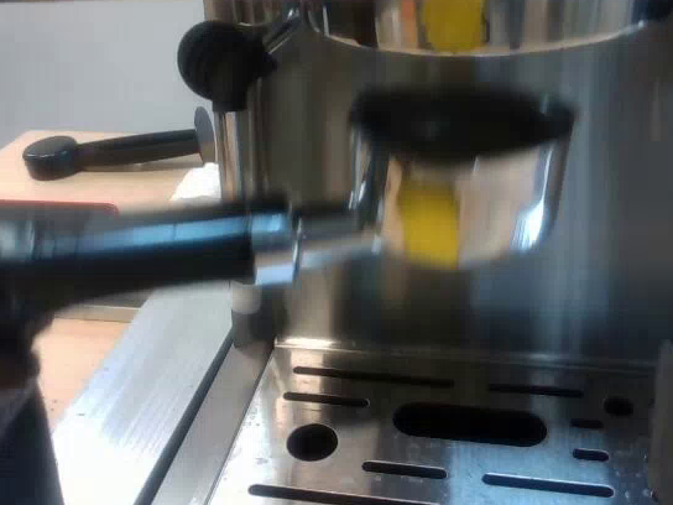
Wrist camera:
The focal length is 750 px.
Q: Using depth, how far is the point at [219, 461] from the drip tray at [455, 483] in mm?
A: Approx. 86 millimetres.
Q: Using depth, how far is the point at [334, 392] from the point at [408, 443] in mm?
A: Approx. 40 millimetres.
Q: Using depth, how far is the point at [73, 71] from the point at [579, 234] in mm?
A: Approx. 647 millimetres.
